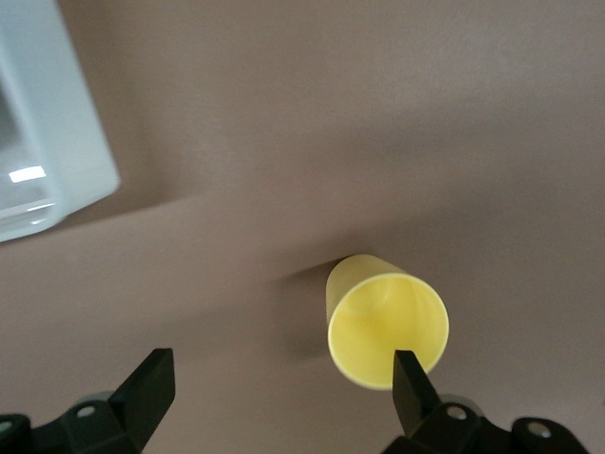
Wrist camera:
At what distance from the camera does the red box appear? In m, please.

Not visible

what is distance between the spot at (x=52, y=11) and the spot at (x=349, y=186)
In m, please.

Roughly 0.230 metres

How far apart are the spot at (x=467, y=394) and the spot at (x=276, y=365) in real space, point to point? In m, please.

Roughly 0.179 metres

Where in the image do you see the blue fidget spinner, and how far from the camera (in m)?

Blue fidget spinner not found

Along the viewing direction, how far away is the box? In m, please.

Roughly 0.181 metres

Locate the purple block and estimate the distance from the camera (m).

Not in view

